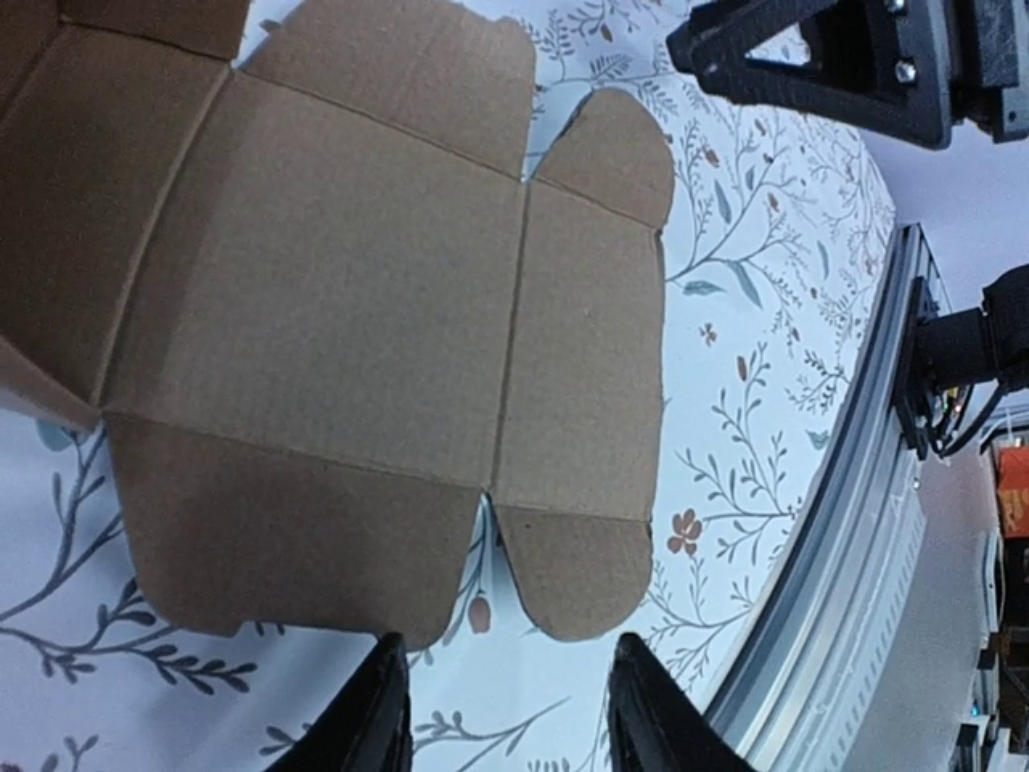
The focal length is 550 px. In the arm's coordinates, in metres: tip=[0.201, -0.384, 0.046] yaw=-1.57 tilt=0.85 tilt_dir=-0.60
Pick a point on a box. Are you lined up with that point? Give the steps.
Box: pixel (291, 269)
Spot straight below the gripper: (415, 619)
Gap right in the picture ≈ -0.038 m
Gap up in the picture ≈ 0.087 m
Picture right, in the arm's axes = (cos(yaw), sin(yaw)) = (cos(-1.57), sin(-1.57)) = (0.001, -1.000)
Picture up, in the arm's axes = (-sin(yaw), cos(yaw)) = (1.000, 0.001)
Move = gap right × picture right + gap up × picture up = -0.038 × (0.001, -1.000) + 0.087 × (1.000, 0.001) = (0.087, 0.038) m
Target = tip + move = (0.201, -0.384) + (0.087, 0.038) = (0.288, -0.346) m
Length of the move = √(0.087² + 0.038²) = 0.095 m
Lined up (within 0.02 m)? 0.095 ≥ 0.02, so no
